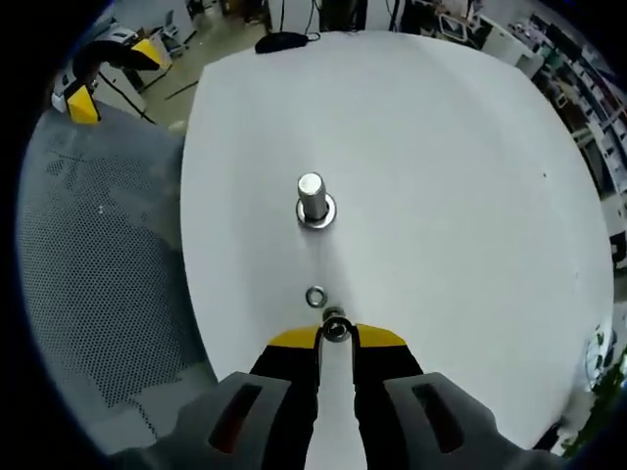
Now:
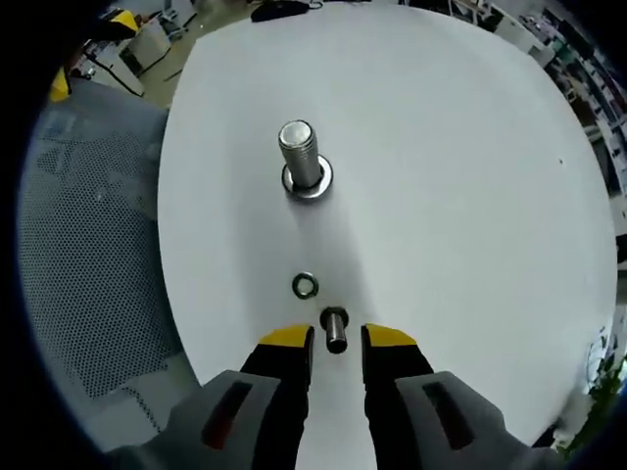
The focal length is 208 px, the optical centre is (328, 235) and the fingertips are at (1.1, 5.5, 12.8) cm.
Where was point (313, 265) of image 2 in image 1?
[322, 281]
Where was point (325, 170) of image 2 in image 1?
[330, 205]
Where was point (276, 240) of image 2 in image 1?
[291, 261]
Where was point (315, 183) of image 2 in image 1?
[323, 216]
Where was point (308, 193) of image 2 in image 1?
[316, 224]
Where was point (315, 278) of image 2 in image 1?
[325, 291]
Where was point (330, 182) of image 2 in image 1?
[335, 214]
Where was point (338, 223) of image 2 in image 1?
[342, 247]
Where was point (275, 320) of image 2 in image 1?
[288, 324]
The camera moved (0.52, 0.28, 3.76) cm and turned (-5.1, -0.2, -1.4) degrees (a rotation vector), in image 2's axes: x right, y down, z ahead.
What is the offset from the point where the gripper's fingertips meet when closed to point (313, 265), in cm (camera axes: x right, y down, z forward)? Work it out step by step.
Match in image 1: (322, 281)
Lens distortion: small
With the camera's turn undone = (322, 281) rotated by (5.1, 0.2, 1.4) degrees = (322, 262)
Shift in x = 322 − 313 = 9 px, too small to triangulate
Depth ≈ 14.7 cm
Right of the camera = (x − centre x) × depth ÷ focal length = (313 − 328) × 14.7 ÷ 208 = -1.1 cm
Down from the camera = (y − centre y) × depth ÷ focal length = (265 − 235) × 14.7 ÷ 208 = 2.1 cm
Offset = (right, down, depth) − fingertips = (-1.1, 2.1, 14.7) − (1.1, 5.5, 12.8) = (-2.2, -3.4, 1.9) cm
Would the fingertips close on that exact spot? no
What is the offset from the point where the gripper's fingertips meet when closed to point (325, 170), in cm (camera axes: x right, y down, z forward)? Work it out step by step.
Match in image 1: (330, 205)
Lens distortion: too large to triangulate
Depth ≈ 13.9 cm
Right of the camera ≈ -0.2 cm
Down from the camera ≈ -4.5 cm
Offset = (right, down, depth) − fingertips = (-0.2, -4.5, 13.9) − (1.1, 5.5, 12.8) = (-1.3, -10.0, 1.1) cm
Would the fingertips close on that exact spot? no
